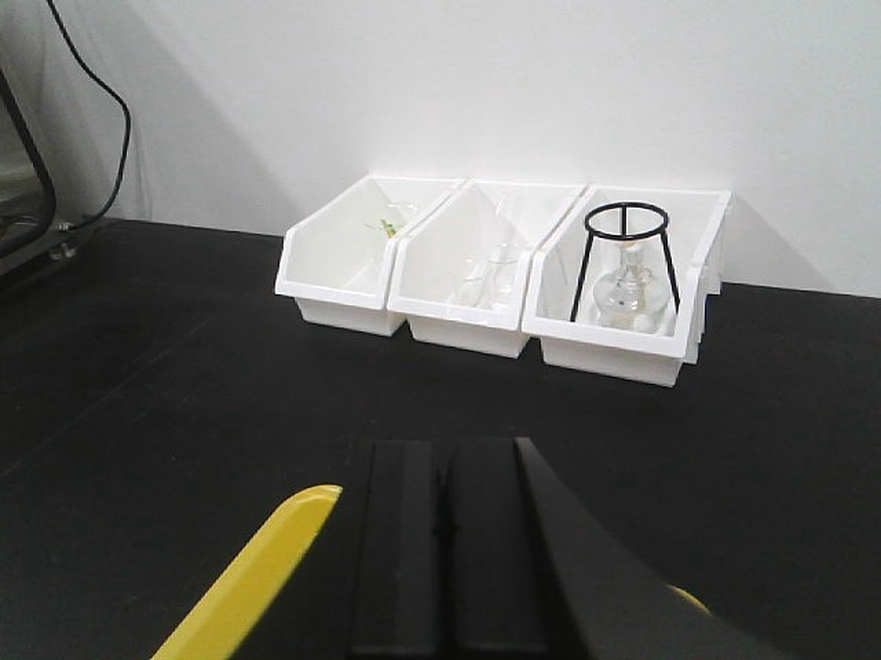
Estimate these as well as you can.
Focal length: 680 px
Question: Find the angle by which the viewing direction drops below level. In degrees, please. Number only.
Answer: 33

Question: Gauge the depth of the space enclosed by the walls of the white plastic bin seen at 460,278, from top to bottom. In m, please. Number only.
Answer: 0.100

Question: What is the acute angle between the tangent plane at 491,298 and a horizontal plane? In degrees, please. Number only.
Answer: 3

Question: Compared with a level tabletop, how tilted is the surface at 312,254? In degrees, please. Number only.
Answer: 80

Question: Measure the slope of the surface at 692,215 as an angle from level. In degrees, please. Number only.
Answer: 55

